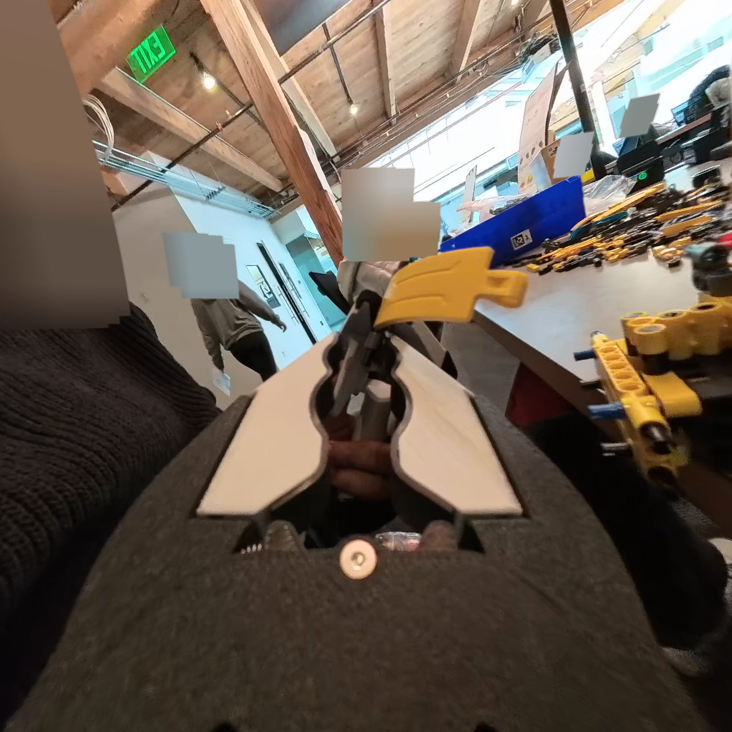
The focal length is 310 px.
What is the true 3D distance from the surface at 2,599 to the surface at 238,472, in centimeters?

15.2

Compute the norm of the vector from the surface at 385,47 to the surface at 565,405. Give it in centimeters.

493.5

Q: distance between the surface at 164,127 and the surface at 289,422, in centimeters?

423.6

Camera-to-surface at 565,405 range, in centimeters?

93.8

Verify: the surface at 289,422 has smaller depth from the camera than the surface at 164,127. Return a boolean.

true

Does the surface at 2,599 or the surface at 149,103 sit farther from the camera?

surface at 149,103

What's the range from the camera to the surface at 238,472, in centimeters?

7.1

